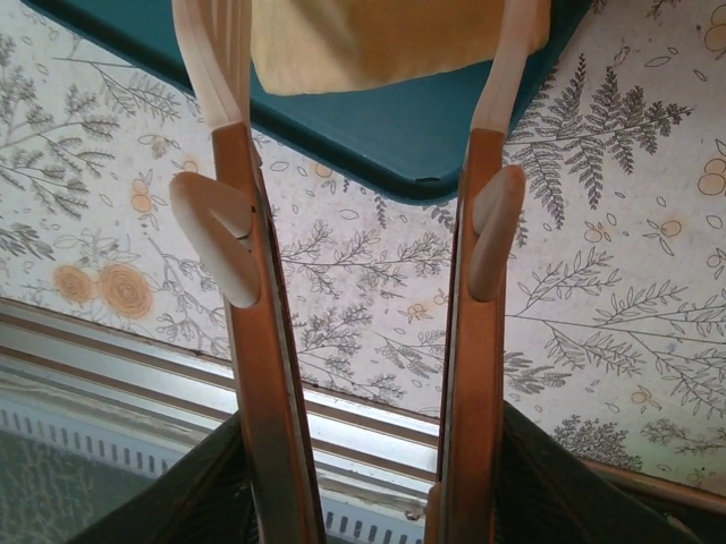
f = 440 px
Which is closer to where the photo was taken from, pixel (196,470) or pixel (295,143)?
Pixel (196,470).
Which is closer to where the photo was taken from, pixel (660,288) or pixel (77,396)?
Pixel (660,288).
Which is closer to where the photo was taken from, pixel (492,296) or pixel (50,27)?
Pixel (492,296).
i need the depth for pixel (52,268)
Give it in centimetres. Say it as you would aloud.
Twenty-nine centimetres.
What's the 3D distance pixel (196,470) to pixel (50,27) in centimetres? Say it as you would aloud.
Twenty-seven centimetres.
